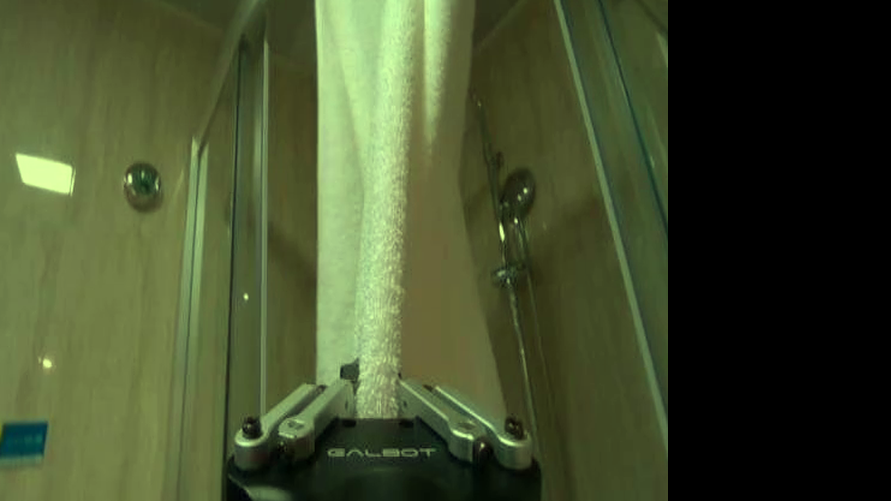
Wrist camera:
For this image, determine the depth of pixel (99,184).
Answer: approximately 97.0 centimeters
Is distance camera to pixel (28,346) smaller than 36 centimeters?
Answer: no
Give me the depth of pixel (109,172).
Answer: approximately 99.0 centimeters
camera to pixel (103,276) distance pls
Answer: approximately 90.8 centimeters
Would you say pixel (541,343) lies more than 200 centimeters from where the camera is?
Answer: no
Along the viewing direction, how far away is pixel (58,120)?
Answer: approximately 96.7 centimeters
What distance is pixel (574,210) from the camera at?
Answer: approximately 93.9 centimeters
